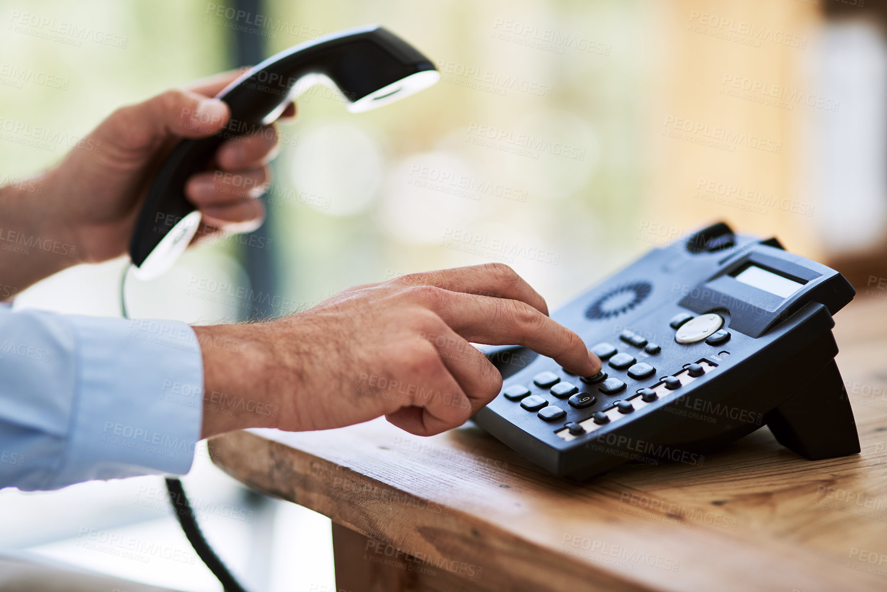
[INFO] camera depth of the shirt cuff: 492 millimetres
[INFO] sensor-to-pixel (x=364, y=53) distance: 737 millimetres
[INFO] Euclidean pixel (x=242, y=345)–the shirt cuff at (x=133, y=400): 63 millimetres
[INFO] pixel (x=46, y=334) depth: 487 millimetres
[INFO] pixel (x=46, y=334) distance from pixel (x=87, y=370): 30 millimetres
[INFO] camera depth of pixel (x=242, y=345): 514 millimetres
